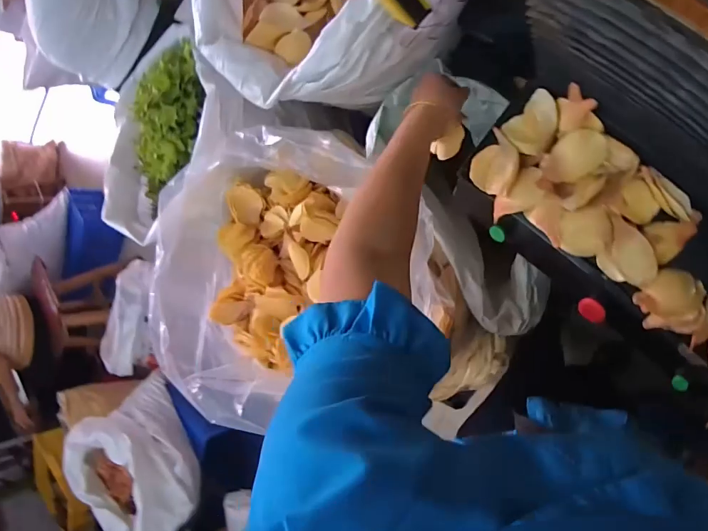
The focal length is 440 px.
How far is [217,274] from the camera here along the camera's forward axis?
948 millimetres

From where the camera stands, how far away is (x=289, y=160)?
0.672 m

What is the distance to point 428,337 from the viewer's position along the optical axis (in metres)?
0.295

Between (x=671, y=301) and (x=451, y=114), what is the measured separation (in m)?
0.360

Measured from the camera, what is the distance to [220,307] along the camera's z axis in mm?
877

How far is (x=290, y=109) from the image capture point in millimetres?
985

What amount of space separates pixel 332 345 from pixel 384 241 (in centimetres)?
14.4

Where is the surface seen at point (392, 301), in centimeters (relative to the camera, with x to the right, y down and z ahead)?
(2.5, 2.4, 28.9)

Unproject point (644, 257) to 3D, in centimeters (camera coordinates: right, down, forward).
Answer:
(32.9, -1.4, 42.5)

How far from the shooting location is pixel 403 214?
1.391ft

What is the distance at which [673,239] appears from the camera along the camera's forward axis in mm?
433

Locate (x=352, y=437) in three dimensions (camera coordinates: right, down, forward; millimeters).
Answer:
(-3, 76, 188)

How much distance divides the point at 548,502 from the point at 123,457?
1397 mm

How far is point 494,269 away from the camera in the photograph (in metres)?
0.801

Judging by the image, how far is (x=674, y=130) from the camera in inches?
13.43
